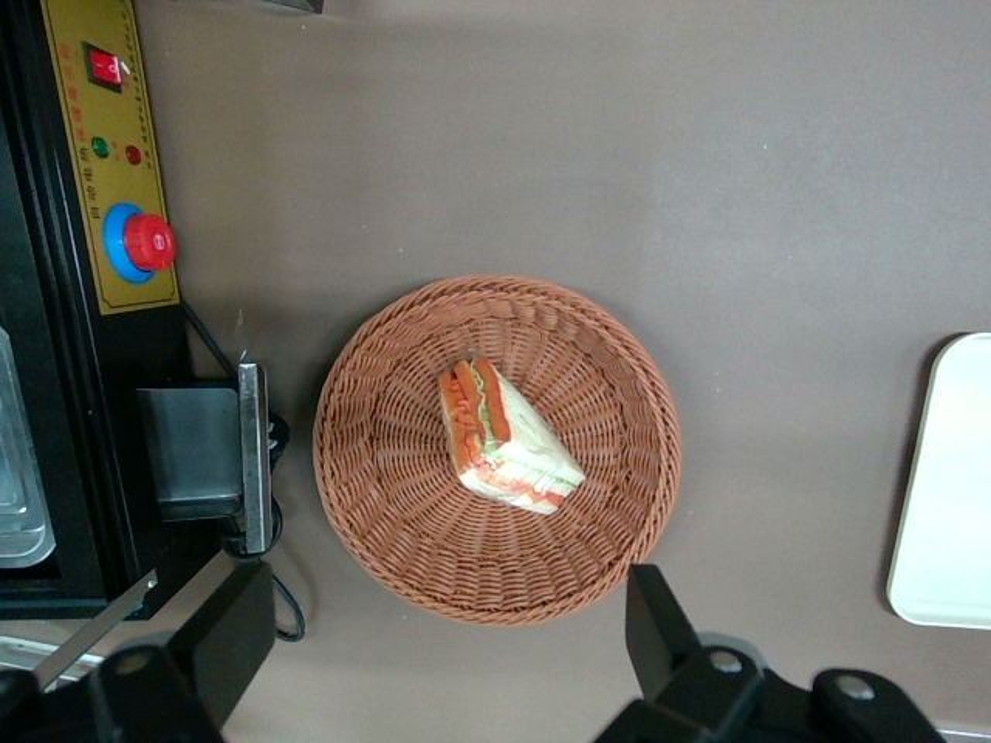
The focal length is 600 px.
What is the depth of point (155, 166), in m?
0.481
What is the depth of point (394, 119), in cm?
48.0
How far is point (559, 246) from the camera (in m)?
0.493
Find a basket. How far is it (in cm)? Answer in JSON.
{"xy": [480, 561], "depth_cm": 53.9}
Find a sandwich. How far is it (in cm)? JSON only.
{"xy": [511, 460], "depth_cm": 39.7}
